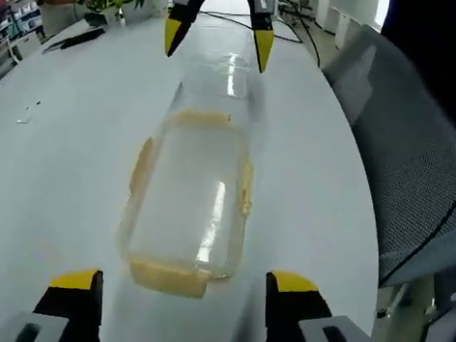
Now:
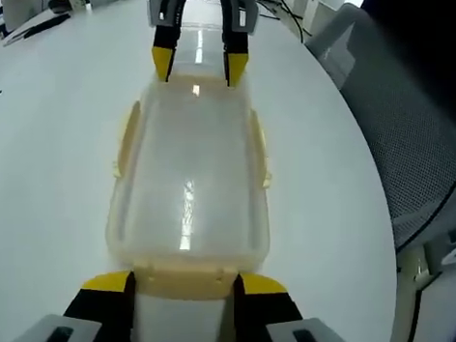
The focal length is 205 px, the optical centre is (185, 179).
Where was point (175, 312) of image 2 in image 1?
[154, 299]
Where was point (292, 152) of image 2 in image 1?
[279, 182]
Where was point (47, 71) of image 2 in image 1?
[81, 87]
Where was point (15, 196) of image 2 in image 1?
[48, 195]
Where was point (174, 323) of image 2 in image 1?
[152, 307]
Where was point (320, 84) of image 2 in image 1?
[327, 114]
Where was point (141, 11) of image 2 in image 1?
hidden
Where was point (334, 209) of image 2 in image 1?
[311, 238]
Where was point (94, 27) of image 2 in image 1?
[126, 44]
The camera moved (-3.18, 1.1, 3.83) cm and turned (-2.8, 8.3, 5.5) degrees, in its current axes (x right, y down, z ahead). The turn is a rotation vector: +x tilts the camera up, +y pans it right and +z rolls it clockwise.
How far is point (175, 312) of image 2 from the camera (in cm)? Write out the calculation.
In image 1: (154, 299)
Lens distortion: too large to triangulate
Depth by eye ≈ 11.1 cm
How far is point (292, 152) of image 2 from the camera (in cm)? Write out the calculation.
In image 1: (279, 182)
Lens distortion: too large to triangulate
Depth by eye ≈ 17.2 cm
